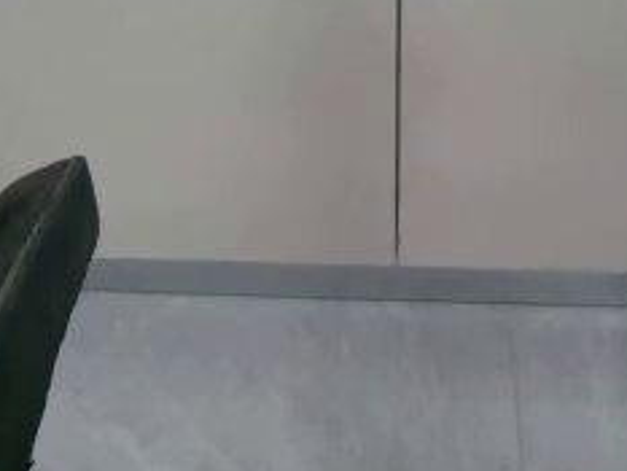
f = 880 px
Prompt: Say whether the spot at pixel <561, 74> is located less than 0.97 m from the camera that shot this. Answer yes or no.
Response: Yes

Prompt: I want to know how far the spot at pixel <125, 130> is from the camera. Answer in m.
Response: 0.731 m

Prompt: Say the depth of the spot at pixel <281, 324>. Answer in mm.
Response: 930 mm

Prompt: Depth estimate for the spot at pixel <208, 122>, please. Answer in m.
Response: 0.717 m

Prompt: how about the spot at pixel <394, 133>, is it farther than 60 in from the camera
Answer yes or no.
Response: No

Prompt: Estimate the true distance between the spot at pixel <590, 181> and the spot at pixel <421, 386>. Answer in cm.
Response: 27.0 cm

